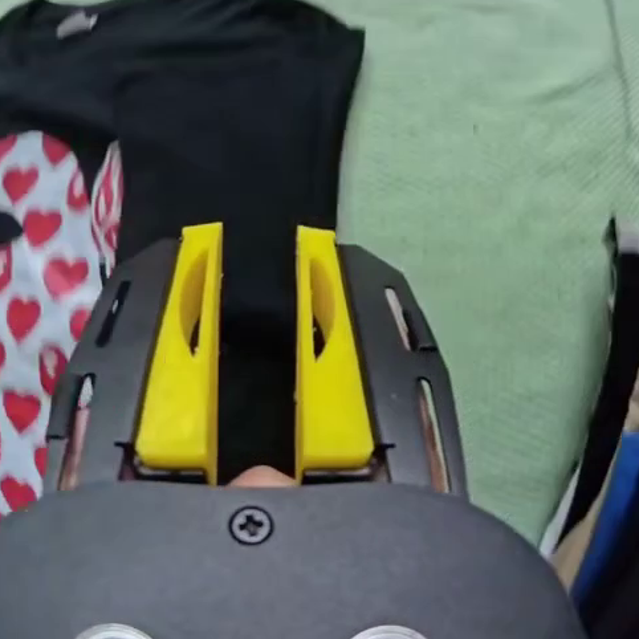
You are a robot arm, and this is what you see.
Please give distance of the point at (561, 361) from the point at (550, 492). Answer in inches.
It comes to 3.5 in.
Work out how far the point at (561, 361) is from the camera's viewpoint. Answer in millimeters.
The camera is 222 mm from the point at (561, 361).
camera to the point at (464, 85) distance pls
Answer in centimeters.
23.7 cm, roughly.
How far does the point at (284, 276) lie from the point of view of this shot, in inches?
I'd estimate 8.4 in.
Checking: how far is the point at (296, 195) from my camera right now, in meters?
Roughly 0.220 m from the viewpoint.
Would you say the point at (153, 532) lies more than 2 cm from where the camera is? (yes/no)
Yes
